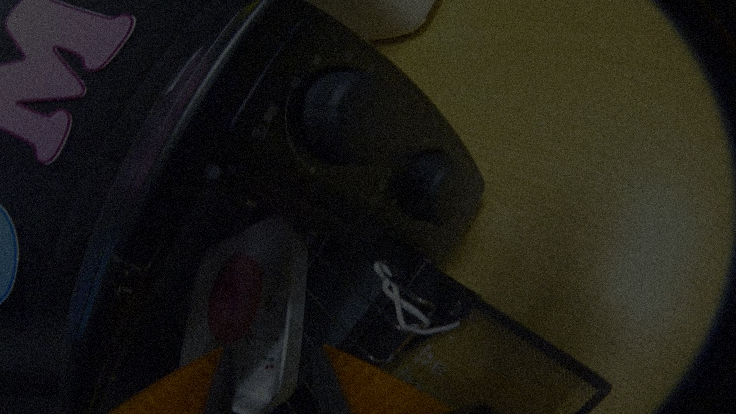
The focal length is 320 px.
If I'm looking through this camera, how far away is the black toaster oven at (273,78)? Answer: The picture puts the black toaster oven at (273,78) at a depth of 90 millimetres.
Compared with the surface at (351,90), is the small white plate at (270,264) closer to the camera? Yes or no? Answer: no
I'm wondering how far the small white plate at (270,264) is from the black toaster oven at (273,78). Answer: The distance separating the black toaster oven at (273,78) and the small white plate at (270,264) is roughly 151 millimetres.
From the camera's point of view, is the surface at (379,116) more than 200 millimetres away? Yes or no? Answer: no
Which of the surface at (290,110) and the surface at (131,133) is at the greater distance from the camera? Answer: In terms of distance to the camera, between the surface at (290,110) and the surface at (131,133) the larger belongs to the surface at (131,133).
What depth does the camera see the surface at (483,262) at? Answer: The surface at (483,262) has a depth from the camera of 206 millimetres.
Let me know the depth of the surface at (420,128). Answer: The range from the camera to the surface at (420,128) is 140 millimetres.
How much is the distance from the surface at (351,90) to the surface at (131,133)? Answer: In the real scene, the surface at (351,90) and the surface at (131,133) are separated by 577 millimetres, point to point.
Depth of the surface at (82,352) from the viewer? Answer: The surface at (82,352) lies at roughly 77 millimetres from the camera.
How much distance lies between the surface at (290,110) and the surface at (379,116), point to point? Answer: The estimated distance from the surface at (379,116) to the surface at (290,110) is 31 millimetres.
